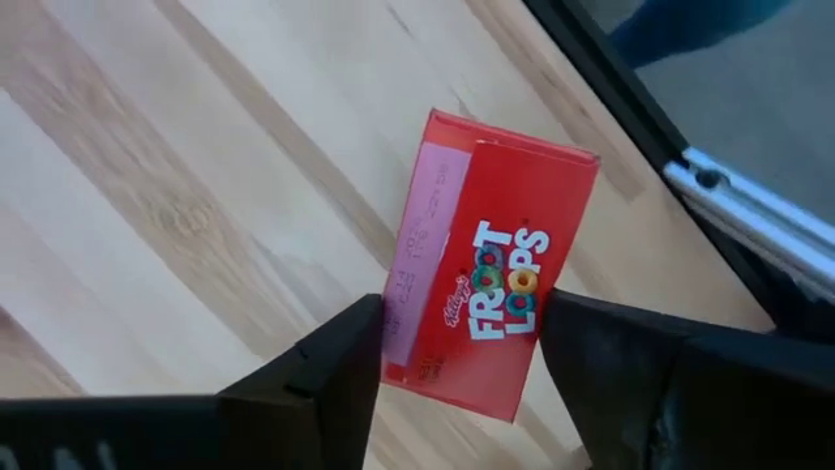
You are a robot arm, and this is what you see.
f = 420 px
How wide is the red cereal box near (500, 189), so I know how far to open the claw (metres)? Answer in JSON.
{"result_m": 0.038}

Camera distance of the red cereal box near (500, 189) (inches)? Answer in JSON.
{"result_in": 3.8}

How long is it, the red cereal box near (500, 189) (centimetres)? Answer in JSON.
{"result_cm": 6.7}

